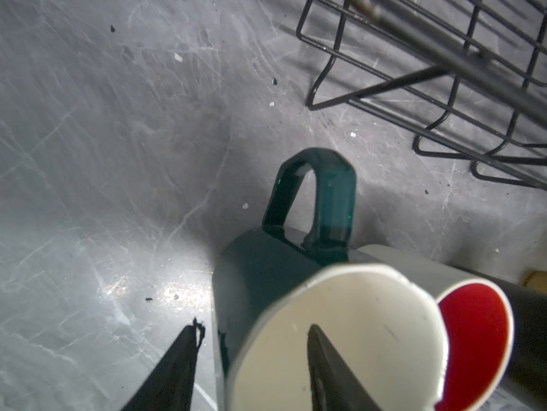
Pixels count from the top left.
the point at (178, 367) distance from viewpoint ... 0.069 m
the point at (329, 166) z-depth ... 0.083 m
the point at (78, 308) camera depth ... 0.142 m
which farther the point at (485, 302) or the point at (388, 329) ... The point at (485, 302)
